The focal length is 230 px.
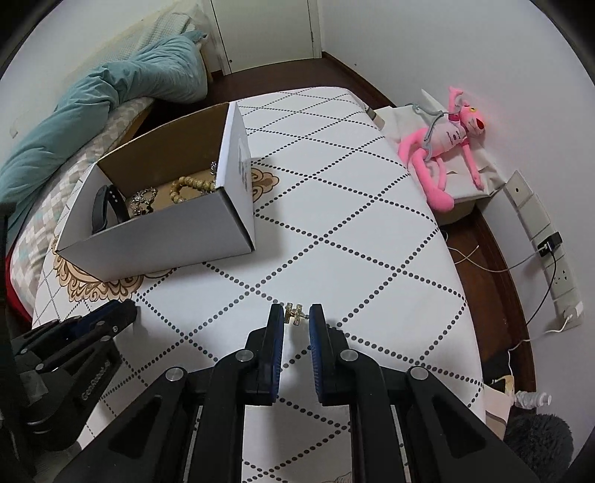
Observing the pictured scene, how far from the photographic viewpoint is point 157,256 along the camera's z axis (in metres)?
0.159

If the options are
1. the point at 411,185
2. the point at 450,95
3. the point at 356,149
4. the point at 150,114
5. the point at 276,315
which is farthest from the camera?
the point at 150,114

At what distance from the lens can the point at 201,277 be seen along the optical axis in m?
0.172

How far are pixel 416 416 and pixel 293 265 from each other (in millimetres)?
134

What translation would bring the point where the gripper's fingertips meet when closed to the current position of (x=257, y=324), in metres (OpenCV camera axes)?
(-0.027, 0.013, 0.022)

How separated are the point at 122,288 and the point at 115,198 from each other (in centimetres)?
9.4

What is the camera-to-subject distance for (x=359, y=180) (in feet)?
0.659

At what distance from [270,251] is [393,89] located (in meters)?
1.181

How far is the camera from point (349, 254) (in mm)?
168

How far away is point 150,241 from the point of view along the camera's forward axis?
140 millimetres

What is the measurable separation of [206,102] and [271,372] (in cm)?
182.5

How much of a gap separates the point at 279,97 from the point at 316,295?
314 mm

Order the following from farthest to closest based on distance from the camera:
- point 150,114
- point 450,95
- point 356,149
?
point 150,114
point 450,95
point 356,149

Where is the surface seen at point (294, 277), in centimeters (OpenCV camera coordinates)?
(-0.1, 1.8, 16.4)

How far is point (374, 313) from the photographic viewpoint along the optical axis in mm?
145

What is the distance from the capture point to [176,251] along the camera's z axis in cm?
15.7

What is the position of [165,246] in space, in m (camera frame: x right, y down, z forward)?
(-0.095, -0.004, 0.149)

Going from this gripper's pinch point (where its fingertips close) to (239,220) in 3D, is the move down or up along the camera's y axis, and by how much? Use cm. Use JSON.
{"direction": "up", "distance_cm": 5.7}

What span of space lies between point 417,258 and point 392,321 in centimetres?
5.3

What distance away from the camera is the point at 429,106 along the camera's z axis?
559 mm

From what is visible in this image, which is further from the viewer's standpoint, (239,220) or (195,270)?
(195,270)

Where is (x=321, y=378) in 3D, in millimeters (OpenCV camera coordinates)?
(8, 42, 67)

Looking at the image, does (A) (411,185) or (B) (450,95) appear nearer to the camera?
(A) (411,185)

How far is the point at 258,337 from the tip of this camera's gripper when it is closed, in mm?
44

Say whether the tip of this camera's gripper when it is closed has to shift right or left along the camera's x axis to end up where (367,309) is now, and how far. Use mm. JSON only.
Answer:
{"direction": "right", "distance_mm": 47}

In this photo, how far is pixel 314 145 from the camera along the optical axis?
23.2cm
